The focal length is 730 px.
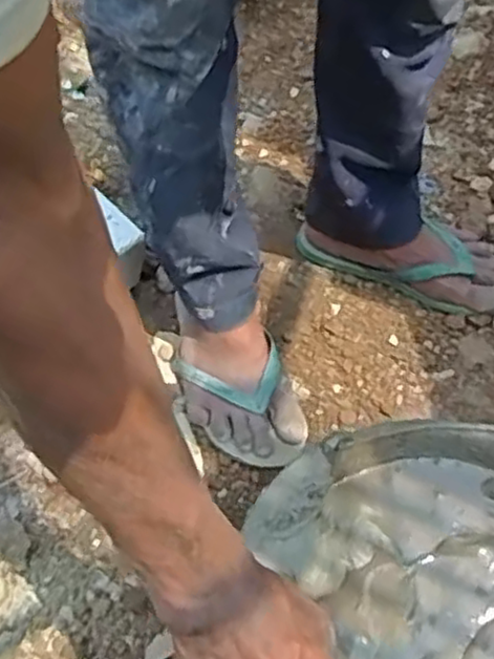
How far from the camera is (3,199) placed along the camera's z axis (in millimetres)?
251

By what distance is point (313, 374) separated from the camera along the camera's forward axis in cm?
86.7

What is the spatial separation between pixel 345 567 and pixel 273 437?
0.750ft

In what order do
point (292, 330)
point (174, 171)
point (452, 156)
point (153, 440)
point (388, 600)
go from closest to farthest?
point (153, 440)
point (388, 600)
point (174, 171)
point (292, 330)
point (452, 156)

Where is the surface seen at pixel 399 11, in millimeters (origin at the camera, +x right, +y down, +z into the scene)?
(130, -274, 632)

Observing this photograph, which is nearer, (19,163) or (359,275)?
(19,163)

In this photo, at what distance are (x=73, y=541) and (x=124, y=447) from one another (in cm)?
49.1

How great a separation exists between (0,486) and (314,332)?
404 mm

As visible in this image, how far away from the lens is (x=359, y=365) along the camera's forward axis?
88.1 cm

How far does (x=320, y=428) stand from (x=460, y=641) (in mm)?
304

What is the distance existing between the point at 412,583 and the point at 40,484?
409 mm

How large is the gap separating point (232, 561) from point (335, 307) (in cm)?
57.2

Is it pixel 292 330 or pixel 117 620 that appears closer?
pixel 117 620

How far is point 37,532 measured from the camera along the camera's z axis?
76.8 cm

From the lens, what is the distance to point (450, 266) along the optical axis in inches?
34.90

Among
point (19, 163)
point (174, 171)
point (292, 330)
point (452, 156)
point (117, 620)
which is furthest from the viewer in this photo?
point (452, 156)

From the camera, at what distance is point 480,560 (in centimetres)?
58.5

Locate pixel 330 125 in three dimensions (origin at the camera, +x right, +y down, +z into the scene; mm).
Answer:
(85, -210, 753)

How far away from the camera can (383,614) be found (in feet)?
1.868

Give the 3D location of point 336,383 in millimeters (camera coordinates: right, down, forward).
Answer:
(102, 62, 861)

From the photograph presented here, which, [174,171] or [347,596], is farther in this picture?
[174,171]

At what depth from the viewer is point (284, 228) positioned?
0.987m

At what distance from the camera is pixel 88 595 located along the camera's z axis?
73.1 centimetres
